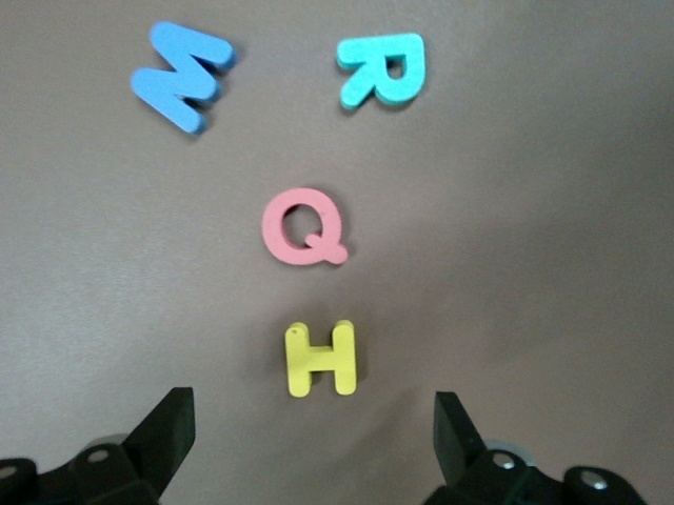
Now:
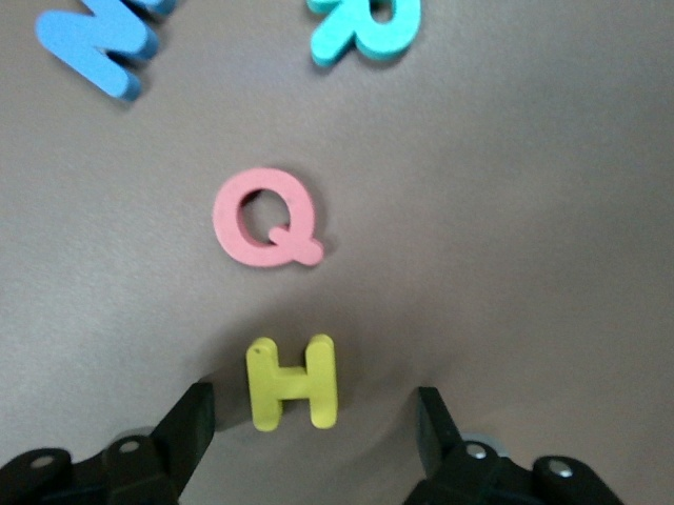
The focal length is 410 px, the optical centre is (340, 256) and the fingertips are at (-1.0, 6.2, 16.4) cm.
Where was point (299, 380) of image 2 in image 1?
[326, 356]
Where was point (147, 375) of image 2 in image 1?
[202, 352]
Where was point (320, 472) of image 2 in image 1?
[343, 432]
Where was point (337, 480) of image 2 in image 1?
[356, 438]
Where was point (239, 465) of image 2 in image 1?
[276, 425]
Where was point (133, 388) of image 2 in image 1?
[189, 363]
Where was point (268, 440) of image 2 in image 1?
[300, 404]
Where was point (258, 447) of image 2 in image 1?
[292, 410]
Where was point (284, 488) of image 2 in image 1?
[312, 444]
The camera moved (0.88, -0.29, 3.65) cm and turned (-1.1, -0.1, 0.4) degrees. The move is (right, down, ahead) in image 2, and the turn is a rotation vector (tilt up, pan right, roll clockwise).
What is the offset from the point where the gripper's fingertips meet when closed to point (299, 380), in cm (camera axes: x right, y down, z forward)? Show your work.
In image 1: (326, 356)
Lens distortion: small
With the camera's turn undone = (326, 356) rotated by (1.1, 0.1, -0.4) degrees = (327, 348)
Parallax in y = 348 - 380 = -32 px
Pixels from centre = 348 - 256 = 92 px
Depth = (focal length * move down - pixels from centre * move ahead) / parallax = (410 * (-0.29) - 92 * 3.65) / (-32) = (-118.9 - 335.8) / (-32) = -454.7 / (-32) = 14.2 cm
Right of the camera = (x - centre x) * depth / focal length = (299 - 340) * 14.2 / 410 = -1.4 cm
Down from the camera = (y - centre y) * depth / focal length = (380 - 256) * 14.2 / 410 = 4.3 cm
From the fingertips = (right, down, depth) - fingertips = (-1.4, 4.3, 14.2) - (-1.0, 6.2, 16.4) = (-0.4, -1.9, -2.2) cm
Between the fingers? no
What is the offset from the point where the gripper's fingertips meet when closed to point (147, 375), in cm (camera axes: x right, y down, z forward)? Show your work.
In image 1: (202, 352)
Lens distortion: small
With the camera's turn undone = (202, 352) rotated by (1.1, 0.1, -0.4) degrees = (204, 345)
Parallax in x = 204 - 147 = 57 px
Pixels from centre = 204 - 340 = -136 px
Depth = (focal length * move right - pixels from centre * move ahead) / parallax = (410 * 0.88 - (-136) * 3.65) / 57 = (360.8 - (-496.4)) / 57 = 857.2 / 57 = 15.0 cm
Right of the camera = (x - centre x) * depth / focal length = (147 - 340) * 15.0 / 410 = -7.1 cm
Down from the camera = (y - centre y) * depth / focal length = (375 - 256) * 15.0 / 410 = 4.4 cm
From the fingertips = (right, down, depth) - fingertips = (-7.1, 4.4, 15.0) - (-1.0, 6.2, 16.4) = (-6.1, -1.8, -1.4) cm
Between the fingers? no
